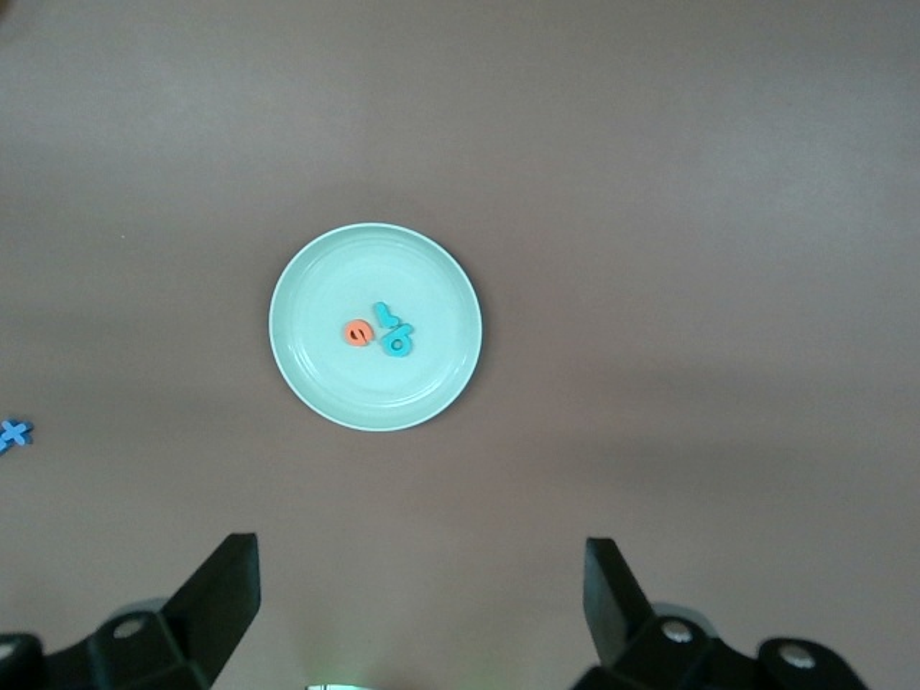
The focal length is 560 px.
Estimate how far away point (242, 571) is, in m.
0.139
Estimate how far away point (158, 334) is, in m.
0.550
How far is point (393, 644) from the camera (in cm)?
62.5
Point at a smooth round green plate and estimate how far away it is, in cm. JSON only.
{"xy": [355, 266], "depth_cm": 52.3}
